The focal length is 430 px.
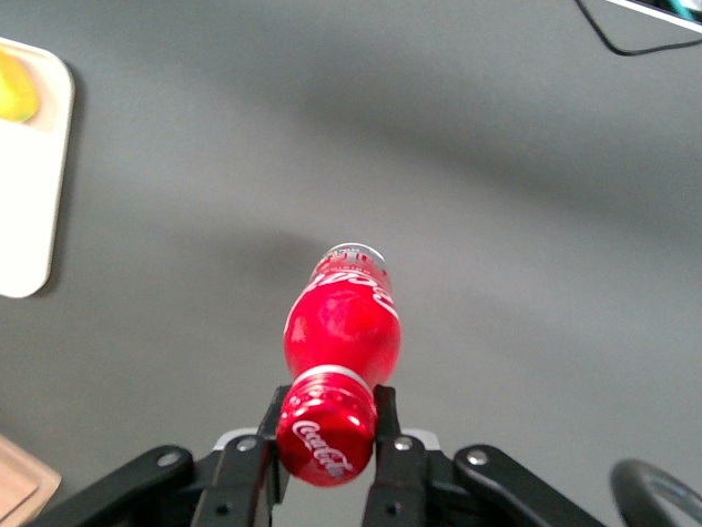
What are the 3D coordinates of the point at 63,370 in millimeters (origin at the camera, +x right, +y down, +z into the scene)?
(-339, 126, 505)

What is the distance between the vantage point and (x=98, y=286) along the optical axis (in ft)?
1.59

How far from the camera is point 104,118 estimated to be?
450 mm

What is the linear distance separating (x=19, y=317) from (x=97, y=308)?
0.313ft

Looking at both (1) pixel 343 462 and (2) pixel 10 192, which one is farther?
(2) pixel 10 192

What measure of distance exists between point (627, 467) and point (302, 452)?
524mm

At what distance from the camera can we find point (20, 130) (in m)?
0.46

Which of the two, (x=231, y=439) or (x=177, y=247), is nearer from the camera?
(x=231, y=439)

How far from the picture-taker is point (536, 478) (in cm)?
9.2

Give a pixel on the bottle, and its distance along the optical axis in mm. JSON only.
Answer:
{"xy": [342, 335], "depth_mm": 159}

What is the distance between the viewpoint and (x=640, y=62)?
1.344ft

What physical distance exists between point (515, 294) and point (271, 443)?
39.3 centimetres

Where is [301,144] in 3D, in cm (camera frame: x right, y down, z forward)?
(-5.1, -12.3, 44.3)

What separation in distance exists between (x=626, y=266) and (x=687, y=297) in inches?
2.97

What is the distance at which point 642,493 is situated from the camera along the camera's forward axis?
0.40 metres

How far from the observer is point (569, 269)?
0.45m

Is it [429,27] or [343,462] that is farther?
[429,27]

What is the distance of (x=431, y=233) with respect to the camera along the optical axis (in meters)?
0.45
